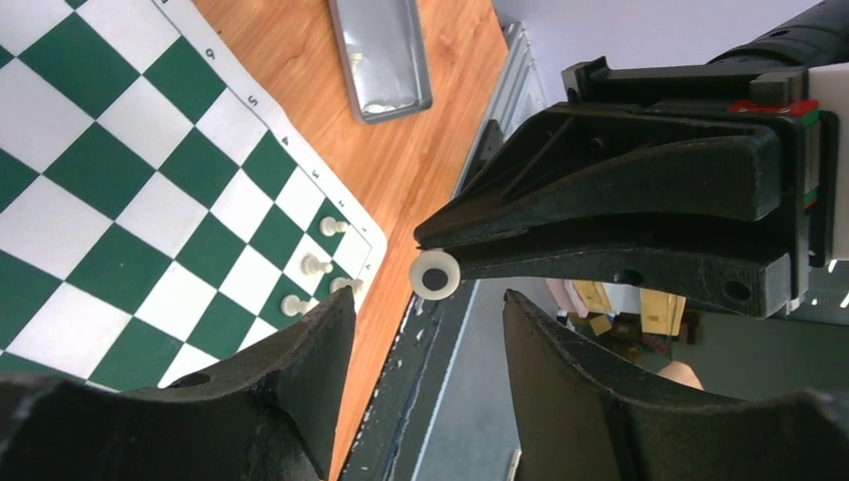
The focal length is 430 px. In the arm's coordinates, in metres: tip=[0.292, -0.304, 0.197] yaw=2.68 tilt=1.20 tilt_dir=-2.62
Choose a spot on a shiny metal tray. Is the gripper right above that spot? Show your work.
Shiny metal tray: at (375, 24)
Spot straight below the gripper: (168, 270)
Offset right in the picture ≈ 0.178 m
Offset up in the picture ≈ 0.221 m
Picture right, in the arm's axes = (cos(yaw), sin(yaw)) = (cos(2.68), sin(2.68)) = (-0.895, 0.445)
Picture up, in the arm's axes = (-sin(yaw), cos(yaw)) = (-0.445, -0.895)
Move = offset right * picture right + offset up * picture up = 0.178 * (-0.895, 0.445) + 0.221 * (-0.445, -0.895) = (-0.258, -0.119) m
Target = tip + move = (0.292, -0.304) + (-0.258, -0.119) = (0.034, -0.423) m
Distance to move = sqrt((-0.258)^2 + (-0.119)^2) = 0.284 m
Lined up (within 0.02 m)? 0.284 >= 0.02, so no
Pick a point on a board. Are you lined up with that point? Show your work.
Board: at (172, 192)
Spot straight below the gripper: (168, 270)
Offset right in the picture ≈ 0.002 m
Offset up in the picture ≈ 0.046 m
Picture right, in the arm's axes = (cos(yaw), sin(yaw)) = (cos(2.68), sin(2.68)) = (-0.895, 0.445)
Picture up, in the arm's axes = (-sin(yaw), cos(yaw)) = (-0.445, -0.895)
Move = offset right * picture right + offset up * picture up = 0.002 * (-0.895, 0.445) + 0.046 * (-0.445, -0.895) = (-0.022, -0.040) m
Target = tip + move = (0.292, -0.304) + (-0.022, -0.040) = (0.270, -0.344) m
Distance to move = sqrt((-0.022)^2 + (-0.040)^2) = 0.046 m
Lined up (within 0.02 m)? 0.046 >= 0.02, so no
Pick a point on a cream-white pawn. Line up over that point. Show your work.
Cream-white pawn: at (331, 225)
Spot straight below the gripper: (168, 270)
Offset right in the picture ≈ 0.128 m
Offset up in the picture ≈ 0.031 m
Picture right, in the arm's axes = (cos(yaw), sin(yaw)) = (cos(2.68), sin(2.68)) = (-0.895, 0.445)
Picture up, in the arm's axes = (-sin(yaw), cos(yaw)) = (-0.445, -0.895)
Move = offset right * picture right + offset up * picture up = 0.128 * (-0.895, 0.445) + 0.031 * (-0.445, -0.895) = (-0.128, 0.029) m
Target = tip + move = (0.292, -0.304) + (-0.128, 0.029) = (0.164, -0.275) m
Distance to move = sqrt((-0.128)^2 + 0.029^2) = 0.131 m
Lined up to begin with (within 0.02 m)? 0.131 >= 0.02, so no
